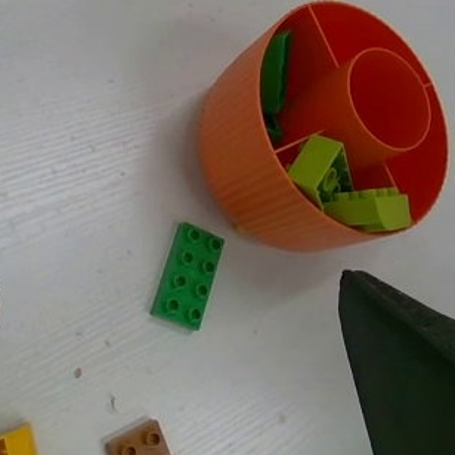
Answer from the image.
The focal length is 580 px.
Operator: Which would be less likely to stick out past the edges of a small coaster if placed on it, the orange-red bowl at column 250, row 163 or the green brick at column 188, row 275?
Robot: The green brick
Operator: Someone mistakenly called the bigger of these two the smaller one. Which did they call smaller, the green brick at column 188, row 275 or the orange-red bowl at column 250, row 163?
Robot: The orange-red bowl
